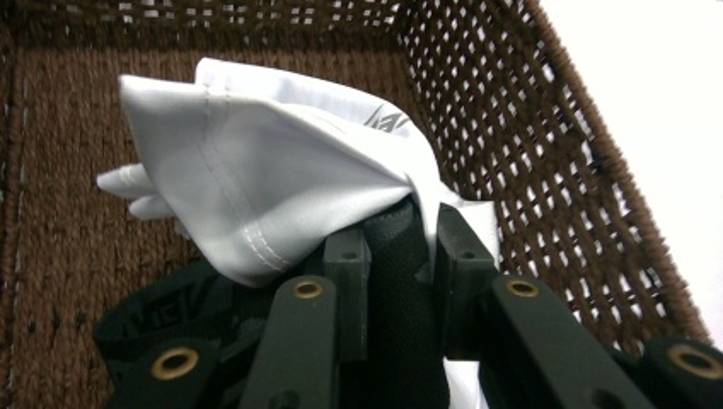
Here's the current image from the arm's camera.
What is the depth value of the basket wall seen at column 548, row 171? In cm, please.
Its depth is about 17.9 cm.

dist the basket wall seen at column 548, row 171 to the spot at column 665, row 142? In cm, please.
Close to 29.7 cm.

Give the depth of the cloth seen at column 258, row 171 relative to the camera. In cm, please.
The camera is 9.6 cm from the cloth seen at column 258, row 171.

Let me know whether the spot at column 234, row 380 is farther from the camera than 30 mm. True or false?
true

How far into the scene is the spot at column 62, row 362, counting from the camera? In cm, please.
It's 16.9 cm away.

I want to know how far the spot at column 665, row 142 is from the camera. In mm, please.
Roughly 374 mm from the viewpoint.

